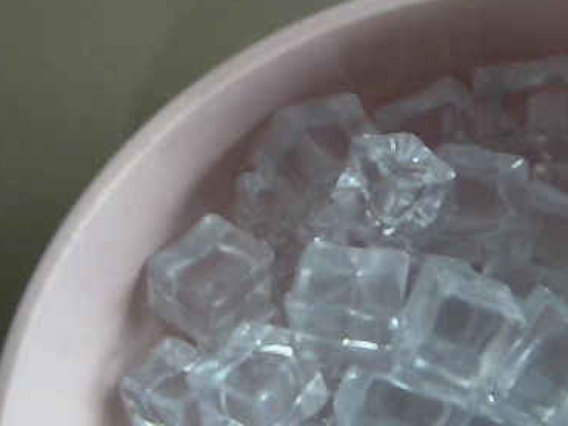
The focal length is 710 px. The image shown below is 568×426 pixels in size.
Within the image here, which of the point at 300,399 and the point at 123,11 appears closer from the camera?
the point at 300,399

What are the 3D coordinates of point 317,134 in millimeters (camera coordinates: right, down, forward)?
(8, -19, 168)

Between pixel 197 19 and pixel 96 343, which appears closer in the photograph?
pixel 96 343

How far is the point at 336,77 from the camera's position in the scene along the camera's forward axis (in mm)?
157

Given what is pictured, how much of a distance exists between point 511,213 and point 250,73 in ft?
0.27

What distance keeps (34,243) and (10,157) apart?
0.03 m

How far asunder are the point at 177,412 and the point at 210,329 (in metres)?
0.02

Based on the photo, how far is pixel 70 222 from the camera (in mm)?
126

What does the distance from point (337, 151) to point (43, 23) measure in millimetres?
107

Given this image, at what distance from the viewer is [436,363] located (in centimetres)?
16.3

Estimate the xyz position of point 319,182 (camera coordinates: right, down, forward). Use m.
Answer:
(0.008, -0.007, 0.169)

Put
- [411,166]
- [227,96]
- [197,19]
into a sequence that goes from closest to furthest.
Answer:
[227,96] < [411,166] < [197,19]

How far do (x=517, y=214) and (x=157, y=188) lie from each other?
0.09 metres

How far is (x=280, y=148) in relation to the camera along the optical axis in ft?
0.56

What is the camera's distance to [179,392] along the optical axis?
0.17 meters

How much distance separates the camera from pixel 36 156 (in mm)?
222

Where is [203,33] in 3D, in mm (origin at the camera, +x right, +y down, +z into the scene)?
(-24, -55, 214)

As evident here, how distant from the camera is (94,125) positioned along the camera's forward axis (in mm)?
220

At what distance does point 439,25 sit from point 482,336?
2.82 inches

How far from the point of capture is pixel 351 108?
0.17 meters

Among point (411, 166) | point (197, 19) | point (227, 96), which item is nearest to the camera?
point (227, 96)

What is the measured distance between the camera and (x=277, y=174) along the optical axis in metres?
0.17
